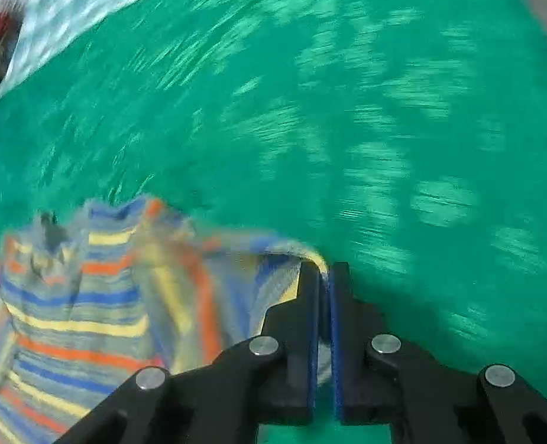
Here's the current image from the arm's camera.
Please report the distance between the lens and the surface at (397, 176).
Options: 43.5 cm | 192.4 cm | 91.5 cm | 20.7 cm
20.7 cm

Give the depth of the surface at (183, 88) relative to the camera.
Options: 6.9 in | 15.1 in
15.1 in

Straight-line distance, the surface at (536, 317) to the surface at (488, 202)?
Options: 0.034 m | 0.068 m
0.068 m

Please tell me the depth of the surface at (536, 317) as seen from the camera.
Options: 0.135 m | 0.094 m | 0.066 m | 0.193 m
0.135 m

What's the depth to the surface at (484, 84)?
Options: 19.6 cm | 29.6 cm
19.6 cm

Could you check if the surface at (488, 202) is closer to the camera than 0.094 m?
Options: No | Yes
No

